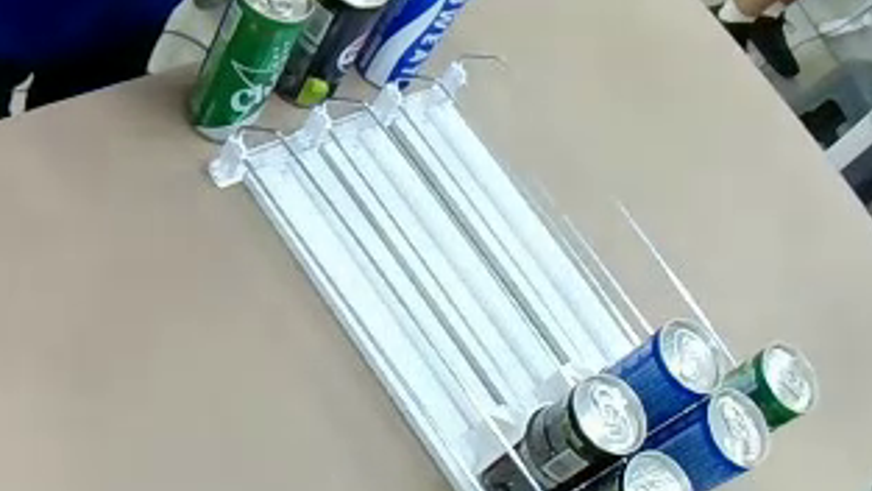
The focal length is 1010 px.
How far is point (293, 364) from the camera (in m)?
0.653
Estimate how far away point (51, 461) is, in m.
0.564
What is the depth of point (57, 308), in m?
0.605
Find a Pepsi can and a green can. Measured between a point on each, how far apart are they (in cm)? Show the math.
Pepsi can: at (670, 369), depth ≈ 58.8 cm
Green can: at (781, 378), depth ≈ 62.4 cm
Offset across the image ≈ 9.3 cm
Depth offset = 62.4 − 58.8 = 3.6 cm
Straight-line distance = √(offset across the image² + depth offset²) = √(9.3² + 3.6²) = 10.0 cm
